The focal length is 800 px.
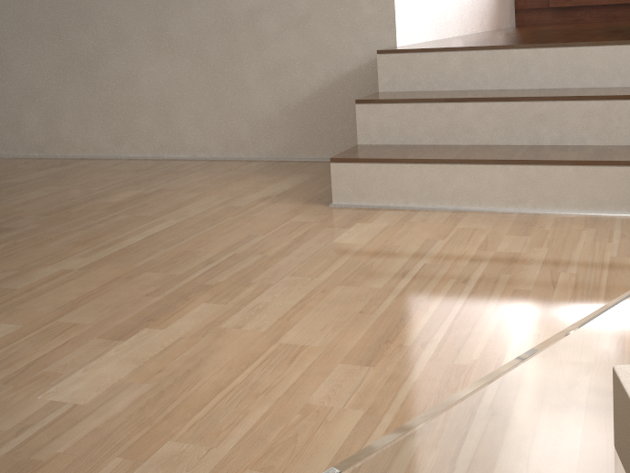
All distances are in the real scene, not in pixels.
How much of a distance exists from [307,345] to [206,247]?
734 mm

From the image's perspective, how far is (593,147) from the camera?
2.32 meters

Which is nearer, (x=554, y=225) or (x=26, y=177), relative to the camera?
(x=554, y=225)

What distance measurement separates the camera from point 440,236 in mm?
2071

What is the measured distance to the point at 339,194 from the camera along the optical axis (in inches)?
96.4

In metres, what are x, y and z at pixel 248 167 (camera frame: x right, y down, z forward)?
(-0.26, -0.28, 3.21)

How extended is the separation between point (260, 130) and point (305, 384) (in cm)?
214

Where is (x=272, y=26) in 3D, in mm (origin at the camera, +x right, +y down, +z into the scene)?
(-176, -854, 3190)

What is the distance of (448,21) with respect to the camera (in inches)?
149

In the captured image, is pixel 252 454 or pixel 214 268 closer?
pixel 252 454

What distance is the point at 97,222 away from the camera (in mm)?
2471

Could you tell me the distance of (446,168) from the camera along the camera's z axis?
2.30 metres

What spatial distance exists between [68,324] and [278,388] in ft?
1.81

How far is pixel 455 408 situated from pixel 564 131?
74.1 inches

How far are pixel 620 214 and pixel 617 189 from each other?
0.07m

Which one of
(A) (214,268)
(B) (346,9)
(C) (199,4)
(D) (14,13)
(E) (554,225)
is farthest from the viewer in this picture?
(D) (14,13)

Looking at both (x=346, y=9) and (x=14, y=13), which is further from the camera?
(x=14, y=13)

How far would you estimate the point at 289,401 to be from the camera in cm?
126

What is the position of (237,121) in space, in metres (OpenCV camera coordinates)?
(-0.33, -0.48, 3.37)

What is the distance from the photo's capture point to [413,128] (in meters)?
2.56

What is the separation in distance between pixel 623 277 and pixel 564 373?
41.6 inches

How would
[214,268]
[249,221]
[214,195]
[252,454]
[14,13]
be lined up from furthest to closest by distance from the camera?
1. [14,13]
2. [214,195]
3. [249,221]
4. [214,268]
5. [252,454]

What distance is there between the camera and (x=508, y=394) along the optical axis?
2.24ft
